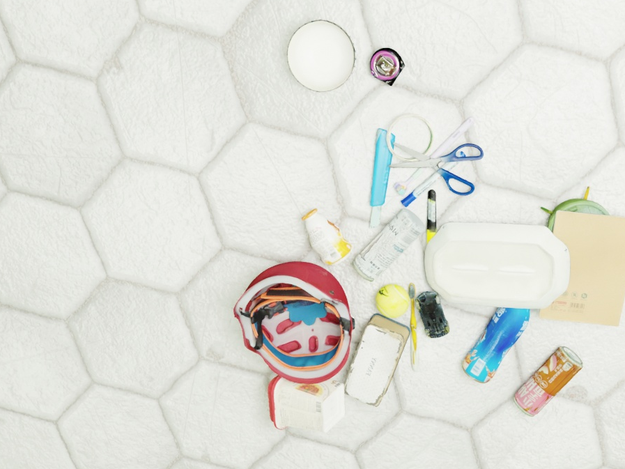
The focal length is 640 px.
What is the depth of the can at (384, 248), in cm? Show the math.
Edges: (416, 215), (360, 275)
Real size ~ 15.3 cm
Size in pixels = sqrt((416 - 360)**2 + (275 - 215)**2) = 82 px
Distance from the camera = focal length * real size / size in pixels = 640 * 15.3 / 82 = 119.4 cm
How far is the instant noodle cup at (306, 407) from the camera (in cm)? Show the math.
Edges: (268, 404), (345, 404)
Real size ~ 15.1 cm
Size in pixels = 345 - 268 = 77 px
Distance from the camera = focal length * real size / size in pixels = 640 * 15.1 / 77 = 125.5 cm
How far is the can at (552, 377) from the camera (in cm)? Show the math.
Edges: (574, 352), (520, 408)
Real size ~ 15.2 cm
Size in pixels = sqrt((574 - 520)**2 + (408 - 352)**2) = 78 px
Distance from the camera = focal length * real size / size in pixels = 640 * 15.2 / 78 = 124.7 cm
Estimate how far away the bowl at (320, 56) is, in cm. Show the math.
Edges: (320, 20), (320, 92)
Real size ~ 12.3 cm
Size in pixels = 92 - 20 = 72 px
Distance from the camera = focal length * real size / size in pixels = 640 * 12.3 / 72 = 109.3 cm
